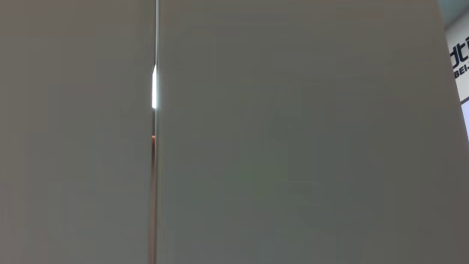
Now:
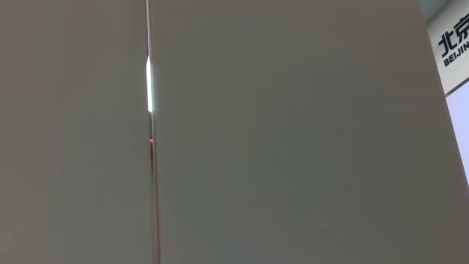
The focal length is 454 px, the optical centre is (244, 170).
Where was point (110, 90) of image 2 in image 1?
[113, 86]
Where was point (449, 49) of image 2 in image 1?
[460, 61]
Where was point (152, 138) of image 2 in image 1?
[154, 135]
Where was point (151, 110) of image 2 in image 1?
[155, 107]
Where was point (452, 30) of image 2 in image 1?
[464, 42]
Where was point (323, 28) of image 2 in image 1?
[337, 32]
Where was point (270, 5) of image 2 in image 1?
[283, 5]
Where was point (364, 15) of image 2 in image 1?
[380, 20]
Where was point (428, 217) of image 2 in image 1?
[439, 232]
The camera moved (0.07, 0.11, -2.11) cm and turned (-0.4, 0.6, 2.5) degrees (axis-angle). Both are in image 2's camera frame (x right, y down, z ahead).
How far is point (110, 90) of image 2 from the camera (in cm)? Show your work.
In image 1: (113, 86)
Lens distortion: small
Without the rotation = (113, 86) rotated by (0.4, -0.6, -2.5) degrees = (104, 88)
Shift in x = 104 - 110 = -6 px, too small to triangulate
Estimated depth: about 50.7 cm
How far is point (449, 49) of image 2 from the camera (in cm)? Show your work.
In image 1: (460, 61)
Lens distortion: small
Without the rotation = (460, 61) rotated by (0.4, -0.6, -2.5) degrees = (450, 49)
Shift in x = 450 - 449 = 1 px, too small to triangulate
Estimated depth: about 817.7 cm
